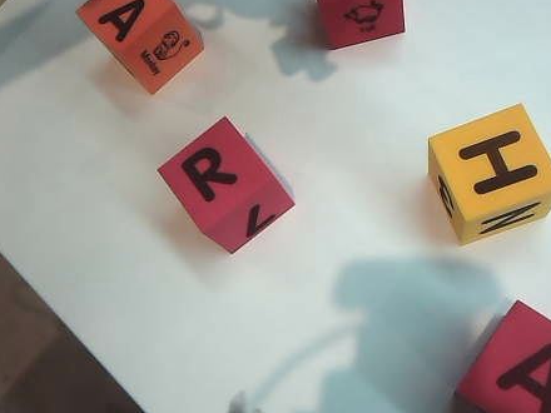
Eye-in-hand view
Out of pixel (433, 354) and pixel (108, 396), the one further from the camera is pixel (108, 396).
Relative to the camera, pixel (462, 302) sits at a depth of 0.313 m.
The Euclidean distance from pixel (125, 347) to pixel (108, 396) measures 0.867 m.
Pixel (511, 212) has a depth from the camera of 0.283 m.
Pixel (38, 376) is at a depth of 1.193 m.
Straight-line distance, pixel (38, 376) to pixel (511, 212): 1.145 m.
